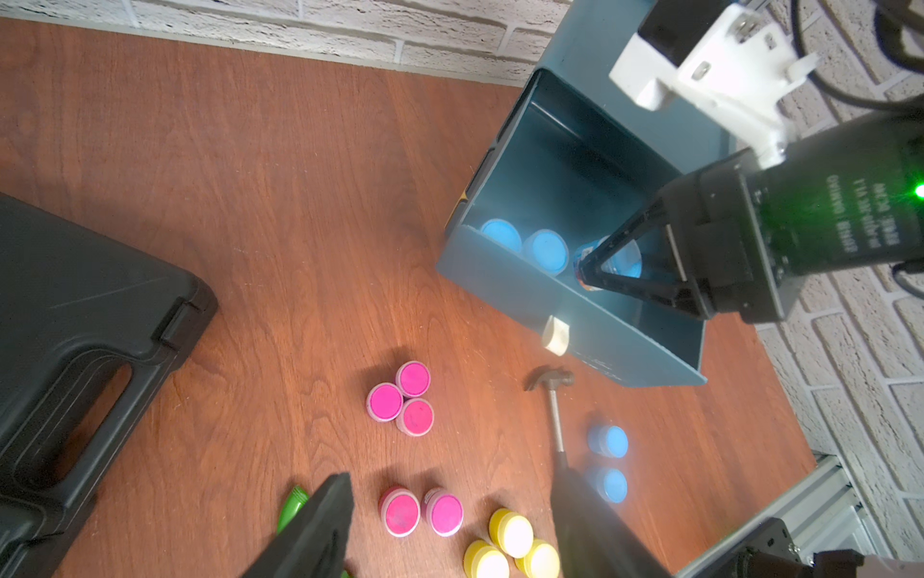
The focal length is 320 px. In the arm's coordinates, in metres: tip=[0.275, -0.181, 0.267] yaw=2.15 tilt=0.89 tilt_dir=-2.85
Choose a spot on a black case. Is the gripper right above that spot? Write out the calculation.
Black case: at (101, 308)
Going straight down, the gripper lands at: (368, 447)
Error right in the image ≈ -0.202 m
Error up in the image ≈ 0.090 m
Image right, in the arm's axes = (cos(yaw), sin(yaw)) = (cos(2.15), sin(2.15)) = (-0.547, 0.837)
Image up, in the arm's axes = (-sin(yaw), cos(yaw)) = (-0.837, -0.547)
Move = error right × image right + error up × image up = -0.202 × (-0.547, 0.837) + 0.090 × (-0.837, -0.547) = (0.035, -0.218) m
Target = tip + move = (0.275, -0.181) + (0.035, -0.218) = (0.310, -0.399) m
Distance to move = √(0.035² + (-0.218)²) = 0.221 m
Lined up (within 0.02 m)? 0.221 ≥ 0.02, so no
